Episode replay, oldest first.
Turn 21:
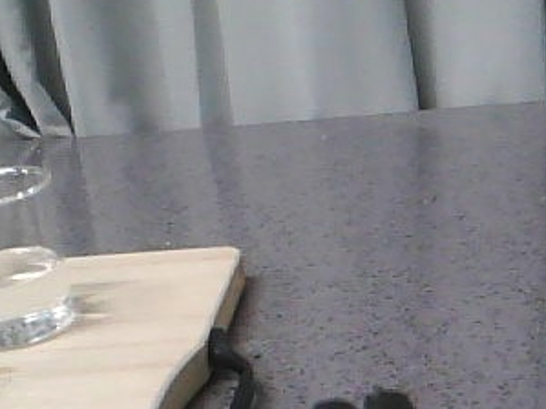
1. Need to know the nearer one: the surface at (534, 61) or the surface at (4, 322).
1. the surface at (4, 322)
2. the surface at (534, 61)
1.
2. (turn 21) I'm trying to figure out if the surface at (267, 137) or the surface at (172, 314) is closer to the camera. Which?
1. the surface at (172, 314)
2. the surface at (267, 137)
1.
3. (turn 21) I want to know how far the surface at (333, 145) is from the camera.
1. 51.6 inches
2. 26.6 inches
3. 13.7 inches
2.
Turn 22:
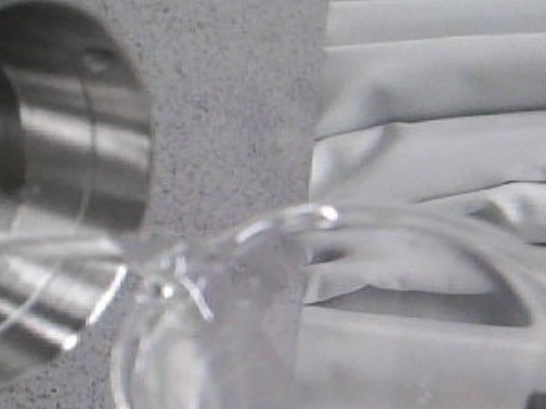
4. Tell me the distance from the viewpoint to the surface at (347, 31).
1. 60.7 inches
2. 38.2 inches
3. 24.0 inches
3.
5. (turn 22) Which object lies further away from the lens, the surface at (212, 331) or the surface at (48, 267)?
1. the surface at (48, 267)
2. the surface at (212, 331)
1.
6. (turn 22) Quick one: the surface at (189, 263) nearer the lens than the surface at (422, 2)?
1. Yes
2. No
1.
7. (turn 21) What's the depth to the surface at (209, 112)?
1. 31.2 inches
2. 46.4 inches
1.
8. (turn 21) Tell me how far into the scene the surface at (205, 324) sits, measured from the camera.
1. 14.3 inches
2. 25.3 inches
1.
